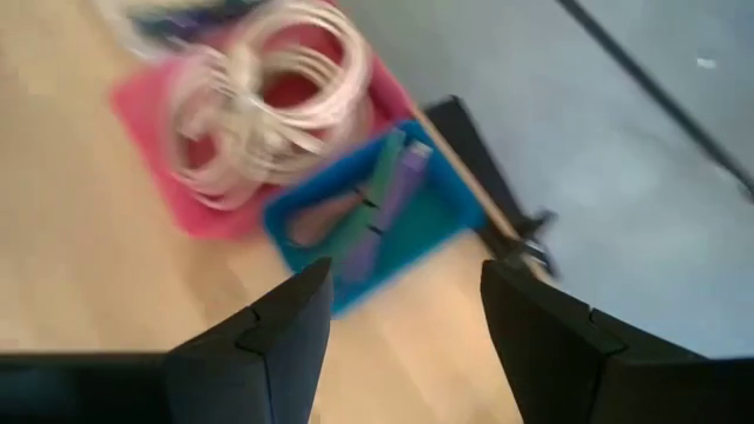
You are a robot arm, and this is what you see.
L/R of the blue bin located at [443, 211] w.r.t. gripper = right
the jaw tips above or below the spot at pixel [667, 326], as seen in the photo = above
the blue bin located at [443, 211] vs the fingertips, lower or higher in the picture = higher
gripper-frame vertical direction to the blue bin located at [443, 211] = down
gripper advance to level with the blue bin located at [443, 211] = 30.5 cm
